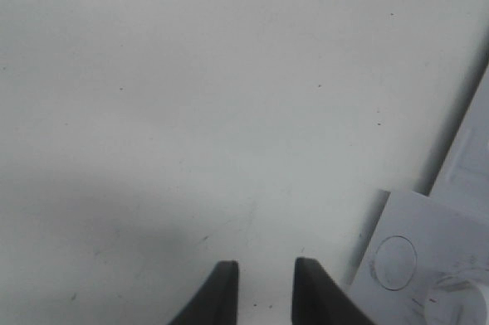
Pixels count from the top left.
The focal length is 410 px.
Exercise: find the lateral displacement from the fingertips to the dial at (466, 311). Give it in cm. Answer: Right: 9.9 cm.
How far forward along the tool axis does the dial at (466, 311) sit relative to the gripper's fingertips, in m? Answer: 0.066 m.
